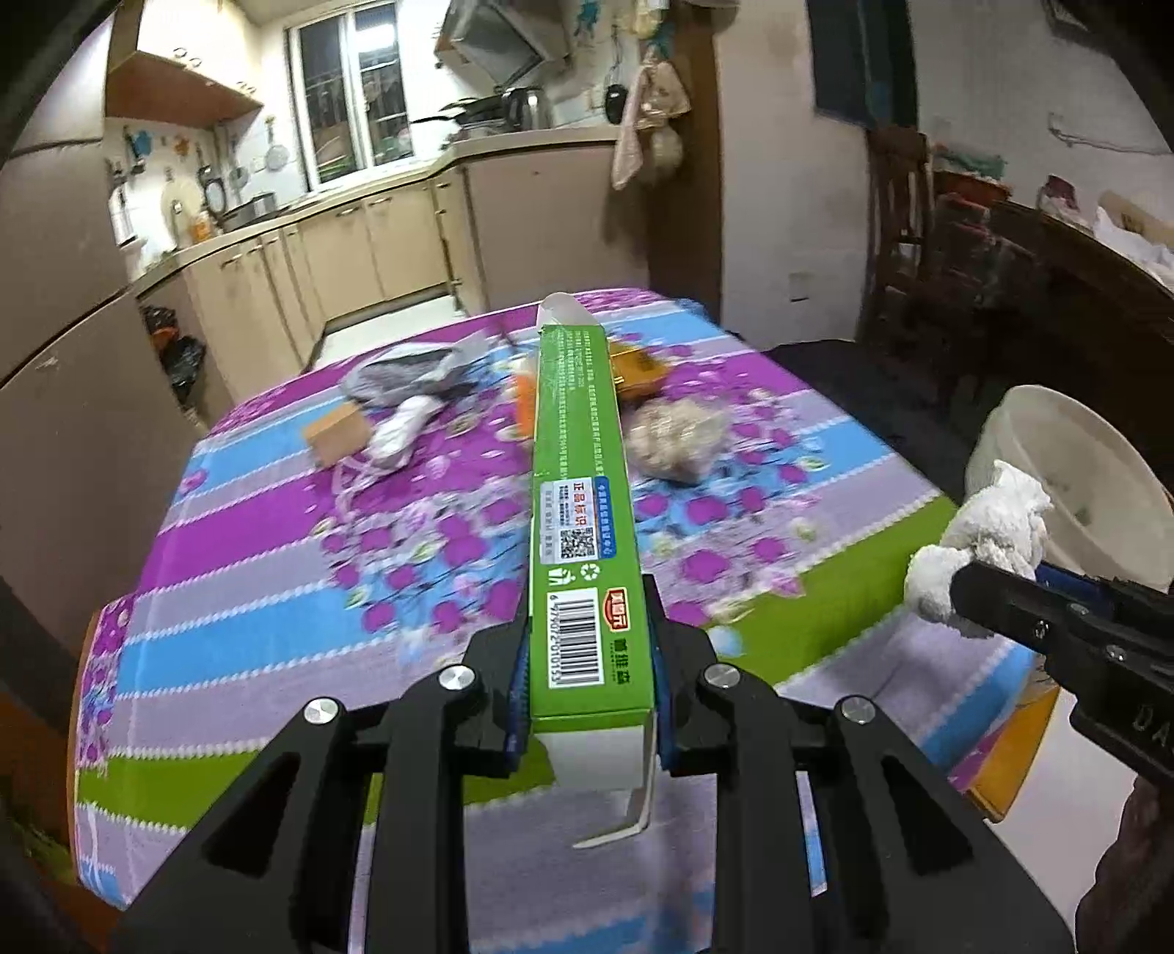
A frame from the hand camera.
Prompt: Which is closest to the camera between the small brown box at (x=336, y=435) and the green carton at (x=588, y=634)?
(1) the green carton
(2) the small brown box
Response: (1) the green carton

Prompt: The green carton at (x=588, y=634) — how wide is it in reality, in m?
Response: 0.025 meters

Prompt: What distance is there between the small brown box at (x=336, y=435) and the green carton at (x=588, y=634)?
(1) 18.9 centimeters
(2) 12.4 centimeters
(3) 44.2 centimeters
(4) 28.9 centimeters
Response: (4) 28.9 centimeters

